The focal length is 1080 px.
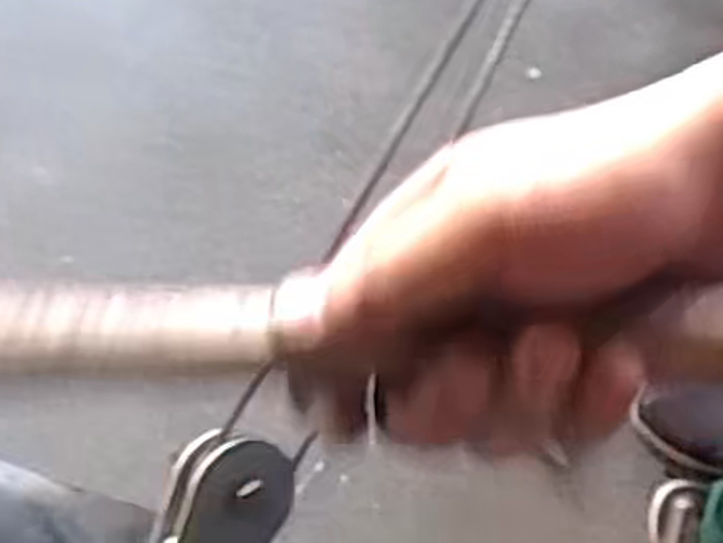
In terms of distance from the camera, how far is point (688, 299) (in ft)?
0.951

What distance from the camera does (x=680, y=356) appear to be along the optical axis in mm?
284

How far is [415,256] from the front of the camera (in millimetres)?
278

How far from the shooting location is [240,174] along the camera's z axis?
1.433 meters

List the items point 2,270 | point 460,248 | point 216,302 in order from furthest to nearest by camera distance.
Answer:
point 2,270
point 216,302
point 460,248

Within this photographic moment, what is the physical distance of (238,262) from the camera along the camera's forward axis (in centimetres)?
141.2

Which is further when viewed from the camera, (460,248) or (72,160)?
(72,160)

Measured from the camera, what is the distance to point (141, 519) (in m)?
0.660

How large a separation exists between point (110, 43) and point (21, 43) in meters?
0.133

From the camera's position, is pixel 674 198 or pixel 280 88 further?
pixel 280 88

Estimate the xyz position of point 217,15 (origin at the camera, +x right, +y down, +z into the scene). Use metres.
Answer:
(-0.199, -0.355, 1.521)

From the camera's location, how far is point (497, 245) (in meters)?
0.276

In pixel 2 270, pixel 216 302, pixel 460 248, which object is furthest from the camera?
pixel 2 270

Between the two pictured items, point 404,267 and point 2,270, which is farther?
point 2,270

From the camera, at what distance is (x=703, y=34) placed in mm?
1474

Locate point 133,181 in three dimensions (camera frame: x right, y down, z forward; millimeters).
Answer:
(-300, -118, 1432)

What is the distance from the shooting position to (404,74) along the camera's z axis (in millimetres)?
1464

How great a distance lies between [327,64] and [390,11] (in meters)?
0.114

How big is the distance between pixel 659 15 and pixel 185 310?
1254mm

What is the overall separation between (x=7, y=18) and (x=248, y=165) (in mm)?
452

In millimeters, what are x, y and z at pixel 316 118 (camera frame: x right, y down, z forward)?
(-59, -203, 1453)

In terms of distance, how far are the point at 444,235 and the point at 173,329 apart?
0.307 feet
